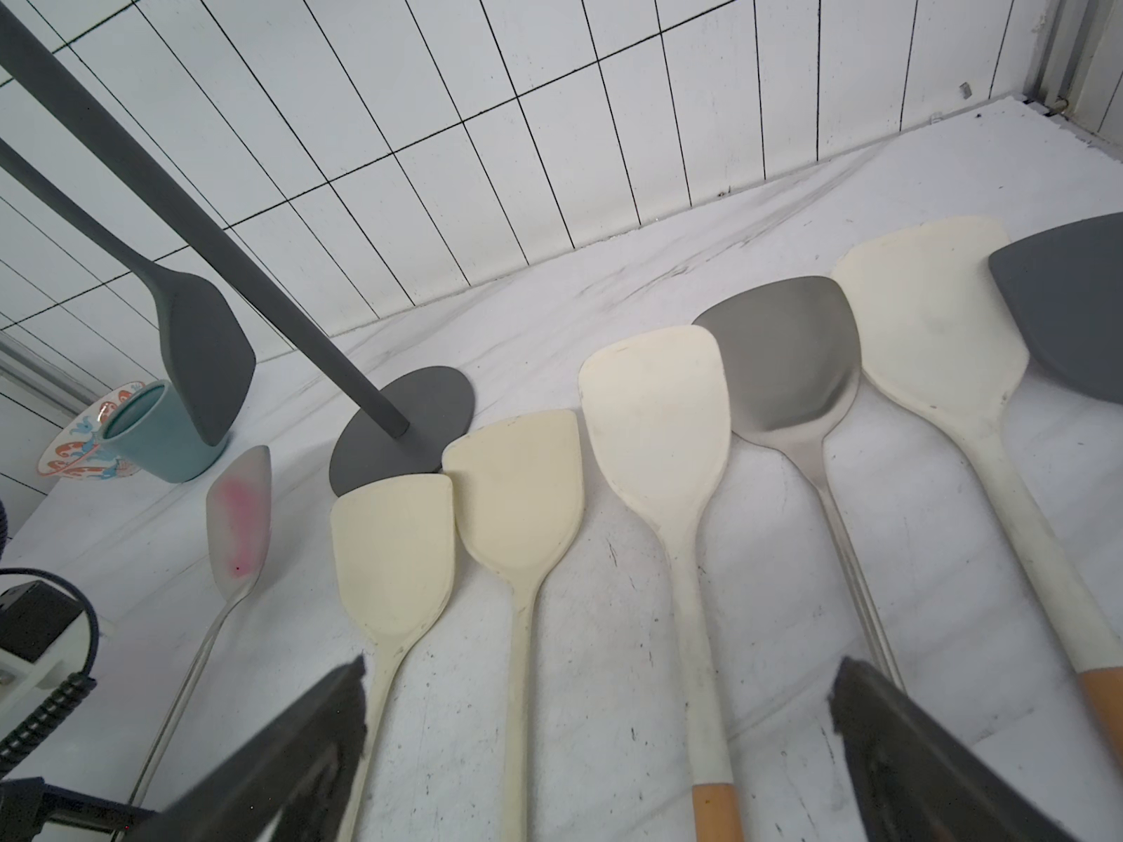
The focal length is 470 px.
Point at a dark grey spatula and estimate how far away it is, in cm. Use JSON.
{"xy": [1116, 293], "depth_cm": 23.1}
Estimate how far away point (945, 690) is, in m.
0.19
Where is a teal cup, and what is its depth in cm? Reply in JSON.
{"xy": [147, 431], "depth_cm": 43.6}
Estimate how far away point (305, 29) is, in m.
0.39
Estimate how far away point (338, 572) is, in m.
0.31
